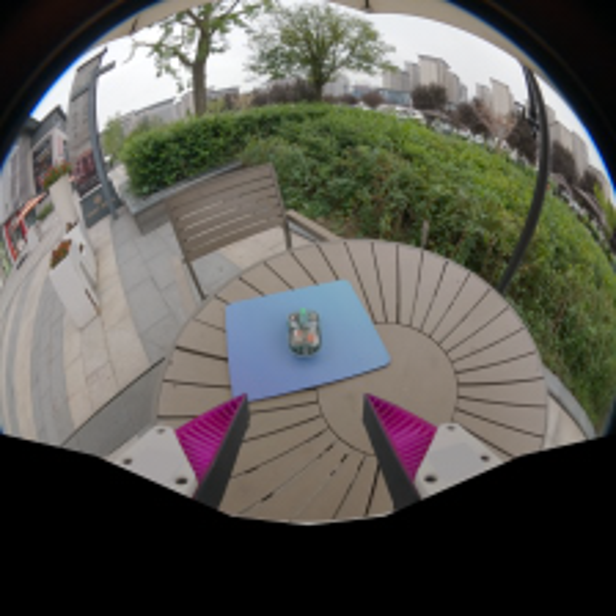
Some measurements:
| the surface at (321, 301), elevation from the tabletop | 0.0 cm |
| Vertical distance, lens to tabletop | 35.2 cm |
